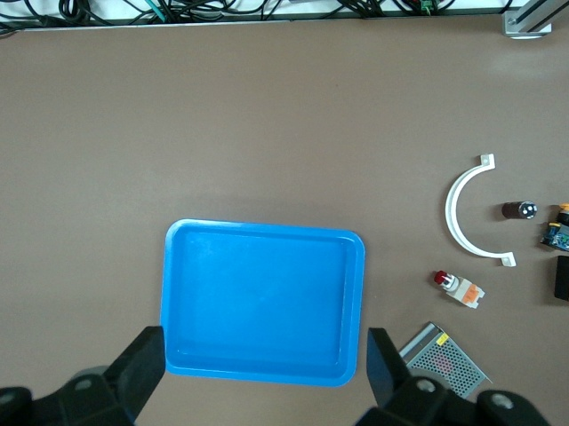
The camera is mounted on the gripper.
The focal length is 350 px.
the blue tray camera distance (inches): 23.6
3D dist the blue tray near (261, 299) to the white curved strip near (486, 160) (inches): 18.0
width (the blue tray) (inches): 13.1
